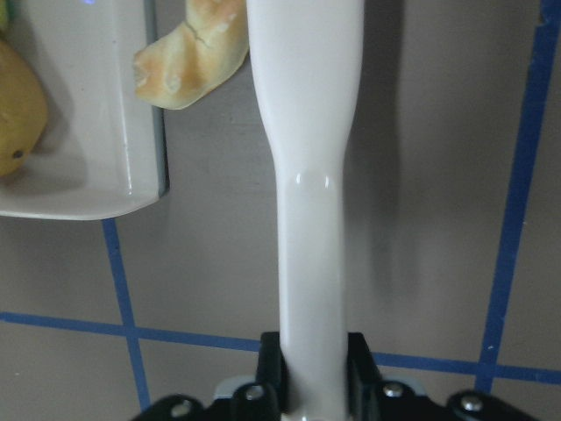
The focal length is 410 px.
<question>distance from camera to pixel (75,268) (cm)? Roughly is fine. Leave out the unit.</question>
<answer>28</answer>
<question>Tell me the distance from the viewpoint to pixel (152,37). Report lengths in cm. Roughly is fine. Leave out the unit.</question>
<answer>22</answer>
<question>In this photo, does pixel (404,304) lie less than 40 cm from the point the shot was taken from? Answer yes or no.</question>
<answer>yes</answer>
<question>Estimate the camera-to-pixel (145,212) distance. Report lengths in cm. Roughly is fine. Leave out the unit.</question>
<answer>26</answer>
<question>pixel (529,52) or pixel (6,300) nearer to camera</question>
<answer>pixel (529,52)</answer>
